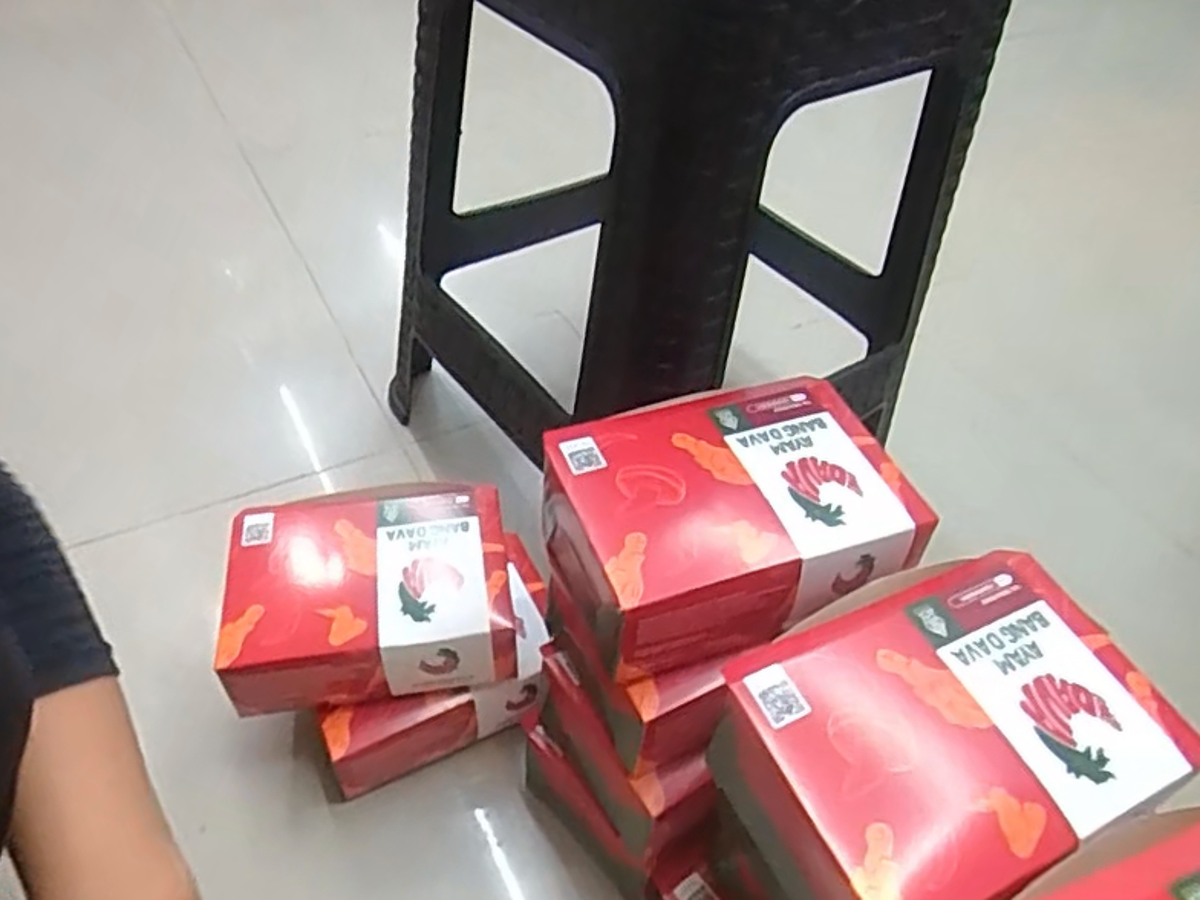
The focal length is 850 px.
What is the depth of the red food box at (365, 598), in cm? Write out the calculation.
Edge pixels: (219, 617), (515, 619)
Real size: about 19.2 cm
Size in the image = sqrt((515 - 219)^2 + (619 - 617)^2) = 296 px
Distance = focal length * real size / size in the image = 850 * 19.2 / 296 = 55.1 cm
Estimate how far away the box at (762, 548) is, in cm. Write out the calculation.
Edge pixels: (553, 572), (911, 483)
Real size: about 19.2 cm
Size in the image = sqrt((911 - 553)^2 + (572 - 483)^2) = 369 px
Distance = focal length * real size / size in the image = 850 * 19.2 / 369 = 44.2 cm
